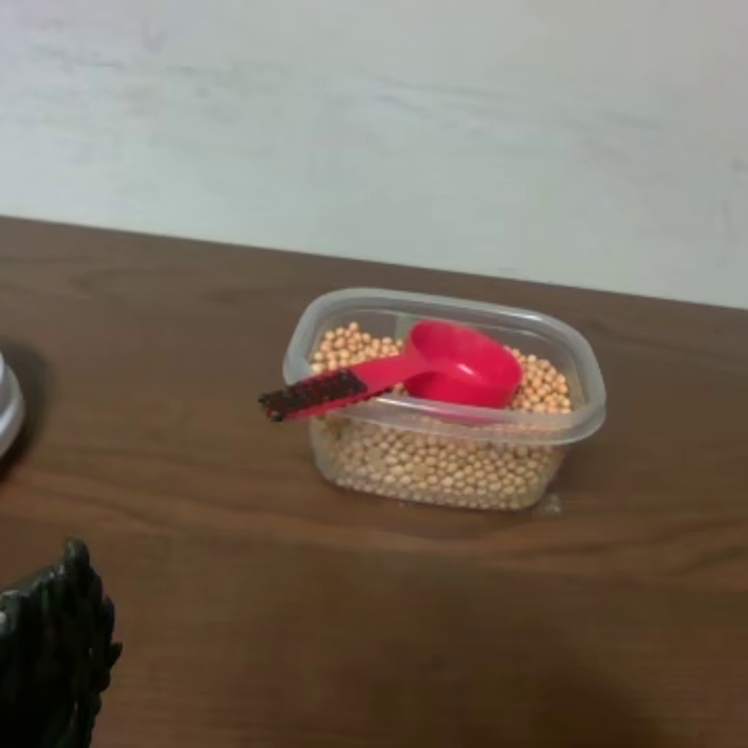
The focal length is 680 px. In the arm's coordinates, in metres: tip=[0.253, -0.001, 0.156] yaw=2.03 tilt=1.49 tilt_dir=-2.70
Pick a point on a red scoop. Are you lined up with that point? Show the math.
Red scoop: pixel (453, 366)
Where the gripper would land, going straight down: below the picture
Gap right in the picture: about 0.025 m
Gap up in the picture: about 0.243 m
Picture right, in the arm's axes = (cos(yaw), sin(yaw)) = (cos(2.03), sin(2.03)) = (-0.443, 0.896)
Picture up, in the arm's axes = (-sin(yaw), cos(yaw)) = (-0.896, -0.443)
Move = gap right * picture right + gap up * picture up = 0.025 * (-0.443, 0.896) + 0.243 * (-0.896, -0.443) = (-0.229, -0.085) m
Goal = tip + move = (0.253, -0.001) + (-0.229, -0.085) = (0.024, -0.086) m
Distance to move = sqrt((-0.229)^2 + (-0.085)^2) = 0.244 m
Lined up (within 0.02 m)? 0.244 >= 0.02, so no
